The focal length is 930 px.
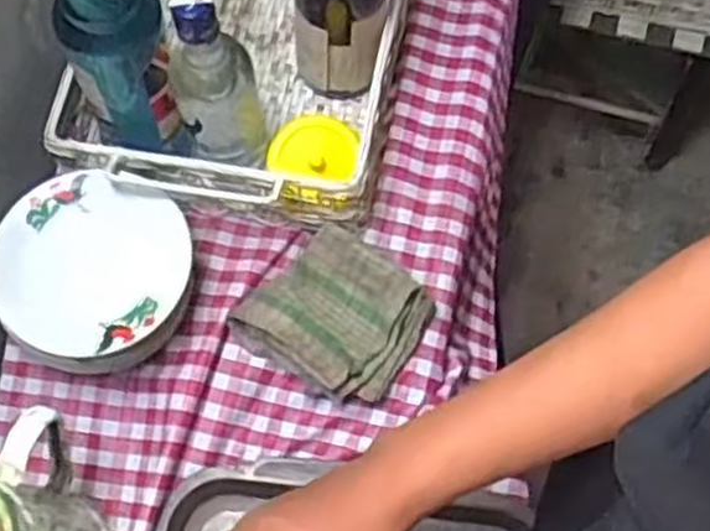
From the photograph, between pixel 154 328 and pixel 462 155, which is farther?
pixel 462 155

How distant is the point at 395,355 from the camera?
0.711 m

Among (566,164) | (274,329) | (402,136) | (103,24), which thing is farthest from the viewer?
(566,164)

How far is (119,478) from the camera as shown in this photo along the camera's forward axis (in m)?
0.719

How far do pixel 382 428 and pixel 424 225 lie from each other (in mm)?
171

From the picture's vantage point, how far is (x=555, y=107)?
1.625 metres

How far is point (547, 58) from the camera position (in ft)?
5.195

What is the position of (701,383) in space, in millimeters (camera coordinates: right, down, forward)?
(166, 56, 447)

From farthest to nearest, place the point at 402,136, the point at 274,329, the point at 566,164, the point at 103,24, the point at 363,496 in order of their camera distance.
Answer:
the point at 566,164
the point at 402,136
the point at 274,329
the point at 103,24
the point at 363,496

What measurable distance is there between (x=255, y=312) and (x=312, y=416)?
93 mm

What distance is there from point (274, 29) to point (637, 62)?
88.7cm

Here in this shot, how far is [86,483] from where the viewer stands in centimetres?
72.2

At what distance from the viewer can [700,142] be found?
164.9 cm

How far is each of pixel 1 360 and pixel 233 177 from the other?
239 millimetres

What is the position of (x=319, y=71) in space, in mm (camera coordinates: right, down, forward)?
(-30, -163, 789)

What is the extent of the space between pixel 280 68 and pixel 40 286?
0.294m

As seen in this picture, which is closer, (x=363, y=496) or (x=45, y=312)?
(x=363, y=496)

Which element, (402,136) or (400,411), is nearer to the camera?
(400,411)

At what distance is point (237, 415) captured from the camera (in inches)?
28.39

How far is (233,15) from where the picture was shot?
0.867 meters

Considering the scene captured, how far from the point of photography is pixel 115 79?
0.681 meters

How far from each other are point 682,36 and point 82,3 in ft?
3.065

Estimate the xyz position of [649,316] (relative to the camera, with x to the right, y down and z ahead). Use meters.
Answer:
(0.147, 0.025, 0.467)
